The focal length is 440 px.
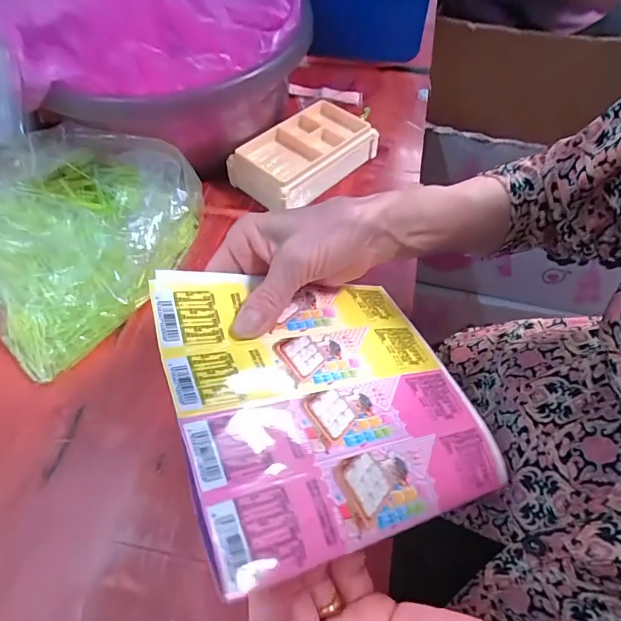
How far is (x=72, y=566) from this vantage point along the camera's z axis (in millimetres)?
264

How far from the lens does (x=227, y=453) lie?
0.643 feet

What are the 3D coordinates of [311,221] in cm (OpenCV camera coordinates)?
(0.1, -5.1, 25.3)

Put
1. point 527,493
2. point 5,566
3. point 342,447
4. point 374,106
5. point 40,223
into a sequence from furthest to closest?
point 374,106 → point 40,223 → point 527,493 → point 5,566 → point 342,447

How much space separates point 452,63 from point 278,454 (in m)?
1.056

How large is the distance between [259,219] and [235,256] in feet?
0.087

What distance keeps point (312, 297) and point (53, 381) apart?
0.207 metres

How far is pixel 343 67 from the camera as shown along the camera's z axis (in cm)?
56.9

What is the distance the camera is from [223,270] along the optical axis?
0.869ft

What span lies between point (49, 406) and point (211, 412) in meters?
0.182

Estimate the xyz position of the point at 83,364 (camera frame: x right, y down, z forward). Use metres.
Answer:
(-0.174, 0.042, 0.336)

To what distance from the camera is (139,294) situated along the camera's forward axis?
1.189ft

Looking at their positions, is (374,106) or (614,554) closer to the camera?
(614,554)

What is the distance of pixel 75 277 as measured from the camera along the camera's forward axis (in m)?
0.345

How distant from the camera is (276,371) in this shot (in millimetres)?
240

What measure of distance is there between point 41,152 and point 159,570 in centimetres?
35.7

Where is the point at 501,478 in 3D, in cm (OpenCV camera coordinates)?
(11.1, 9.8, 25.2)

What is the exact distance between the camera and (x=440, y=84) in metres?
1.024

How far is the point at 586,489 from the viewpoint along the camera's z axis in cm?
29.2

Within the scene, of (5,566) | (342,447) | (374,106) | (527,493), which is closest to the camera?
(342,447)

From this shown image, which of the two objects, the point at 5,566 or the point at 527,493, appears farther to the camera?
the point at 527,493

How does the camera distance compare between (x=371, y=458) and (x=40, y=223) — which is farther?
(x=40, y=223)

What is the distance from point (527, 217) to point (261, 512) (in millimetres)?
291
